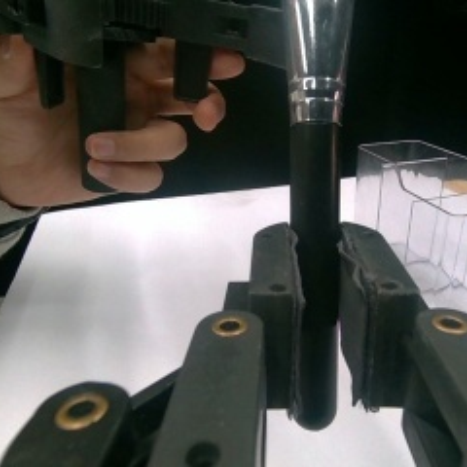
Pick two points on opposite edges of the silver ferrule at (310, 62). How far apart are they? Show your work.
Real span ≈ 1.2 cm
Edge pixels: (287, 62), (345, 62)
Apparent span = 345 − 287 = 58 px
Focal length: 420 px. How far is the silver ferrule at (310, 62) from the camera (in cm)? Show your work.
Depth = focal length × real span / apparent span = 420 × 1.2 / 58 = 8.7 cm
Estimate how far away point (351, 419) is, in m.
0.225
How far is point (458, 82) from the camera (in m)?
1.257
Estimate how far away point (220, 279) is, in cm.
35.4
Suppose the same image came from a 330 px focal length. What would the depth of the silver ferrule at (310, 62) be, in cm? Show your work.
Depth = focal length × real span / apparent span = 330 × 1.2 / 58 = 6.8 cm
